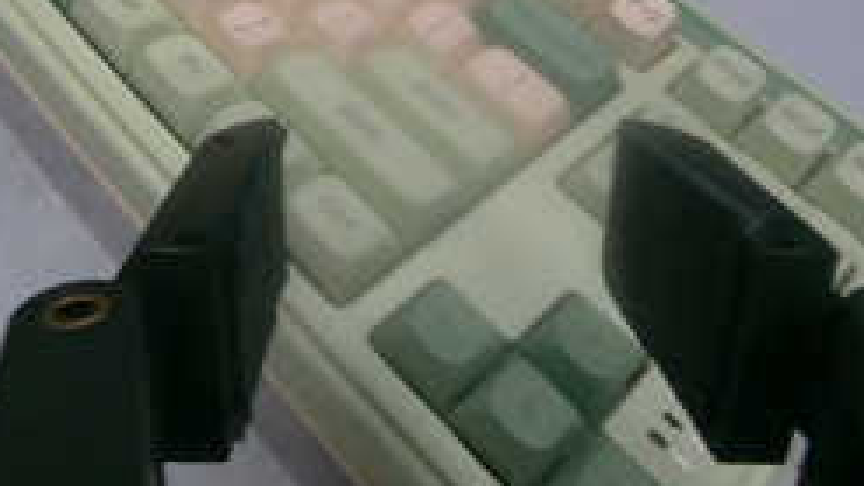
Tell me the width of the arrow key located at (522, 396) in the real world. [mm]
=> roughly 18 mm
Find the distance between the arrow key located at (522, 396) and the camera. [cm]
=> It's roughly 12.8 cm from the lens.
